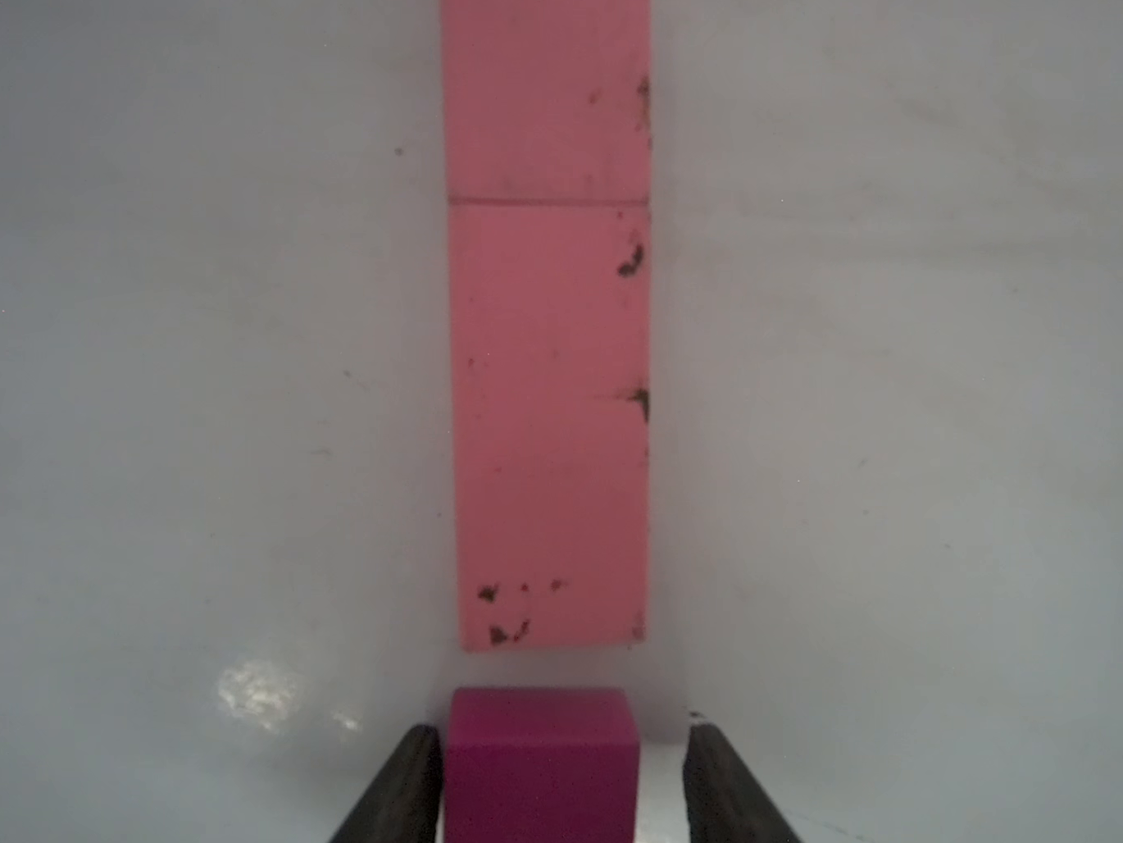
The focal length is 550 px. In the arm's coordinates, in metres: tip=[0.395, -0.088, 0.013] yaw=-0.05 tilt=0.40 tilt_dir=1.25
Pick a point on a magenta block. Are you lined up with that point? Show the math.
Magenta block: at (539, 810)
Going straight down, the gripper lands at: (566, 760)
Offset right in the image ~ -0.005 m
Offset up in the image ~ 0.000 m
Image right, in the arm's axes = (cos(yaw), sin(yaw)) = (cos(-0.05), sin(-0.05)) = (0.999, -0.050)
Image up, in the arm's axes = (-sin(yaw), cos(yaw)) = (0.050, 0.999)
Move = offset right * image right + offset up * image up = -0.005 * (0.999, -0.050) + 0.000 * (0.050, 0.999) = (-0.005, 0.000) m
New position = tip + move = (0.395, -0.088) + (-0.005, 0.000) = (0.390, -0.088) m
Distance to move = sqrt((-0.005)**2 + 0.000**2) = 0.005 m
Lined up (within 0.02 m)? 0.005 < 0.02, so yes
